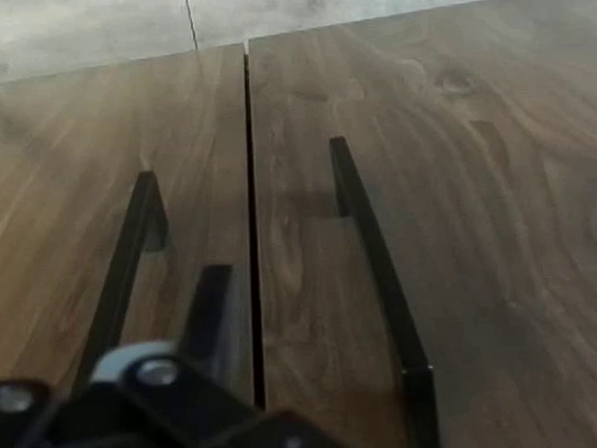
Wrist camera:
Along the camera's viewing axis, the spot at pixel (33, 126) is 73.5 cm out.
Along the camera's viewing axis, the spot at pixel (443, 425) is 27.2 cm out.
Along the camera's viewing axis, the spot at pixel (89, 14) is 92.8 cm out.
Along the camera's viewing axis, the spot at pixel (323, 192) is 47.6 cm out.
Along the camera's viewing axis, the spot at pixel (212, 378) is 11.8 cm out.
